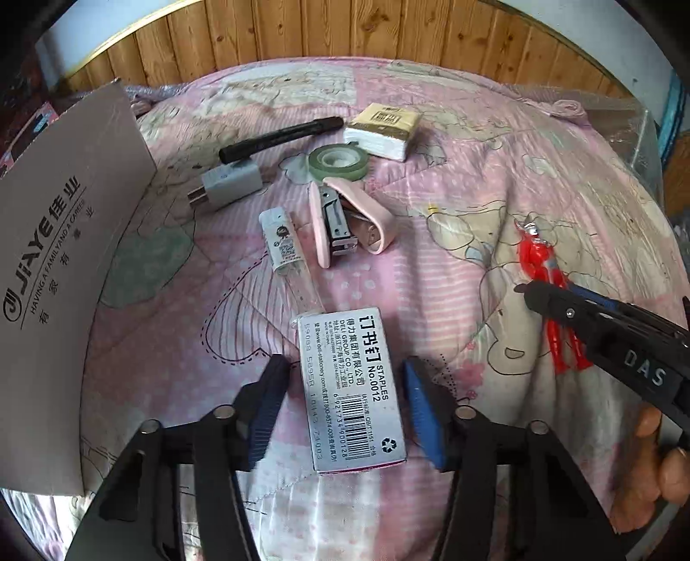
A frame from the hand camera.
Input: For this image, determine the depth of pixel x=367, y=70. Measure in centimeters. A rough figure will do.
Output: In camera coordinates, pixel x=367, y=70 has a depth of 36 centimeters.
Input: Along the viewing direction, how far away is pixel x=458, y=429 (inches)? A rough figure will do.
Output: The camera sees pixel x=458, y=429 at a depth of 3 inches.
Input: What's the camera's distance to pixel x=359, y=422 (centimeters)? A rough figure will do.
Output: Measured from the camera, pixel x=359, y=422 is 9 centimeters away.
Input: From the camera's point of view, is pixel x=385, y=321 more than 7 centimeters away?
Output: yes
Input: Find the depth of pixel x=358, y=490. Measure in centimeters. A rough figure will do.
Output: From where the picture was taken, pixel x=358, y=490 is about 9 centimeters away.
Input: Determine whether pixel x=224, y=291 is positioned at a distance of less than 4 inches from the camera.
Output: no
